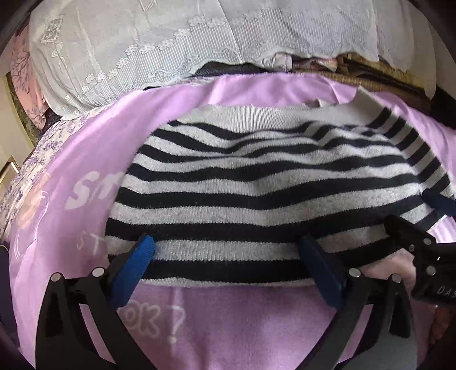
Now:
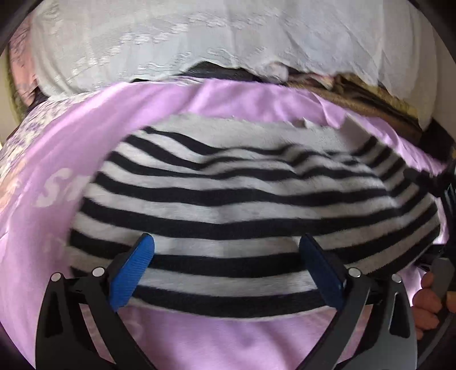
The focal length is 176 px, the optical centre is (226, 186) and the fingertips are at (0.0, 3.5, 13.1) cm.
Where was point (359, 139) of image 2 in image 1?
[372, 111]
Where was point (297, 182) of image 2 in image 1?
[322, 152]
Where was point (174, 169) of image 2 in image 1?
[205, 155]
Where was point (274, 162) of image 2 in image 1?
[297, 138]
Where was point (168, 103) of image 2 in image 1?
[185, 101]
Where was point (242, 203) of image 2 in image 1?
[275, 174]
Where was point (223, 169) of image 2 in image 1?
[252, 149]
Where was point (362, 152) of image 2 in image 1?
[377, 124]
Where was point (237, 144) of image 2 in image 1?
[260, 127]
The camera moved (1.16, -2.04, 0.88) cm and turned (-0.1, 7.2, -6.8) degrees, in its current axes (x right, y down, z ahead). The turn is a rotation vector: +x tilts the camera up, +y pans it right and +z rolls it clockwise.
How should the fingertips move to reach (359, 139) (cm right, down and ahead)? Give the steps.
Match in image 1: (372, 111)
Lens distortion: too large to triangulate
Depth ≈ 20.9 cm
Right of the camera ≈ 20.7 cm
Down from the camera ≈ -7.4 cm
From the fingertips = (right, down, depth) − fingertips = (20.7, -7.4, 20.9) − (0.0, 3.5, 13.1) = (20.7, -10.9, 7.8) cm
Between the fingers? no
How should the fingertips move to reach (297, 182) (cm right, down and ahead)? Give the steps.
Match in image 1: (322, 152)
Lens distortion: too large to triangulate
Depth ≈ 15.2 cm
Right of the camera ≈ 6.6 cm
Down from the camera ≈ -0.4 cm
From the fingertips = (right, down, depth) − fingertips = (6.6, -0.4, 15.2) − (0.0, 3.5, 13.1) = (6.6, -3.9, 2.1) cm
Between the fingers? no
